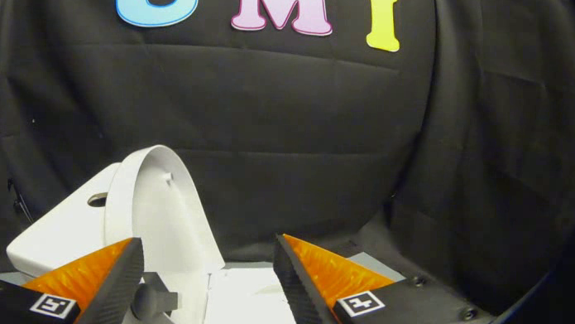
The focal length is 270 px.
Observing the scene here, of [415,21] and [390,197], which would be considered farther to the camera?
[390,197]

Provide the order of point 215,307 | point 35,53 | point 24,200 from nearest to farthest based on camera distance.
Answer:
point 215,307 → point 35,53 → point 24,200

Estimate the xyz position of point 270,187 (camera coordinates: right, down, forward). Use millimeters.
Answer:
(-61, 108, 991)

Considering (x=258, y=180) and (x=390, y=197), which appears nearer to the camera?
(x=258, y=180)

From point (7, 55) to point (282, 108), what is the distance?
1.098m

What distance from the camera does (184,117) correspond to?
2.647 ft

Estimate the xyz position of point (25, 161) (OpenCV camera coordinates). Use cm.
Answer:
(-102.6, 4.0, 70.8)

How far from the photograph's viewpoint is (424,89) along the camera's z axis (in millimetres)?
1037

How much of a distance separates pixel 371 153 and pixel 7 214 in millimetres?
1641

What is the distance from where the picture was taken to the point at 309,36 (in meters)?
0.818

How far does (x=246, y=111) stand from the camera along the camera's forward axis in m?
0.851

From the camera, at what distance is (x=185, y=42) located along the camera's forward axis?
717 millimetres

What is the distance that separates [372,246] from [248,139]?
887mm

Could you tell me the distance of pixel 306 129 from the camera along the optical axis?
935 mm

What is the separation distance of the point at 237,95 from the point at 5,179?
110.9 cm

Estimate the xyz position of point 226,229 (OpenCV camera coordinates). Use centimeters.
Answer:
(-22.7, 31.2, 102.7)

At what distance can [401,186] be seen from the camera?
1210 mm

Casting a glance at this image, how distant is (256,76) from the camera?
817 mm

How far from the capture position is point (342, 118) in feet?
3.151

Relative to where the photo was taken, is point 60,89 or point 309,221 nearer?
point 60,89

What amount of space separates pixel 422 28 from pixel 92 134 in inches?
55.68

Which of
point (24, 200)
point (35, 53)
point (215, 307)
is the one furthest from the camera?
point (24, 200)

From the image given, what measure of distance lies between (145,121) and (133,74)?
0.183m
